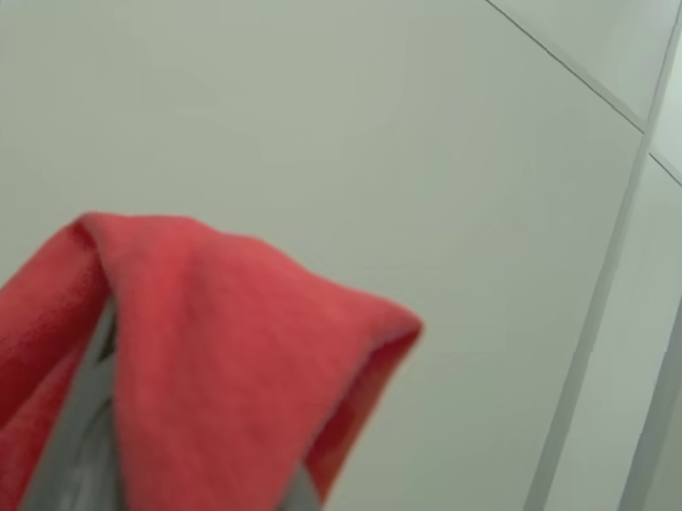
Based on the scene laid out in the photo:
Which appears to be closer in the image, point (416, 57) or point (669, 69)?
point (416, 57)

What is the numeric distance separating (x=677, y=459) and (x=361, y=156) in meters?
0.679

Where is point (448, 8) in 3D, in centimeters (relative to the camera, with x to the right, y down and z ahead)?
(13.2, -31.7, 84.4)

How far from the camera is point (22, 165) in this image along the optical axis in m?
0.499

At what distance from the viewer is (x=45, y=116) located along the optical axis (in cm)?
50.7

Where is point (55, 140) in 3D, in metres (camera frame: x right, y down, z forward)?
(-0.254, -0.104, 0.516)

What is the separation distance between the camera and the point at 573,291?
46.19 inches

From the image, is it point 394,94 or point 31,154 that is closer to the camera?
point 31,154

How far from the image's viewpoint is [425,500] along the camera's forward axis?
980 millimetres

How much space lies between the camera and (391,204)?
834mm

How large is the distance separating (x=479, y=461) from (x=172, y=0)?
83.5 cm

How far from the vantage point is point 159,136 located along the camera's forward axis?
590mm

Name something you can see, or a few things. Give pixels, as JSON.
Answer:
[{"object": "red garment", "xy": [242, 353]}]

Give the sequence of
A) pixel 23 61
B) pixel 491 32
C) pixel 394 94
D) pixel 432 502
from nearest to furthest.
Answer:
pixel 23 61 < pixel 394 94 < pixel 491 32 < pixel 432 502

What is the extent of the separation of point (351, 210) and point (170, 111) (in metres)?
0.275

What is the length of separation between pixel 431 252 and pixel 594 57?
17.19 inches

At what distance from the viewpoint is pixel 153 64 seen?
572 millimetres

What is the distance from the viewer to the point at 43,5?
1.614 ft
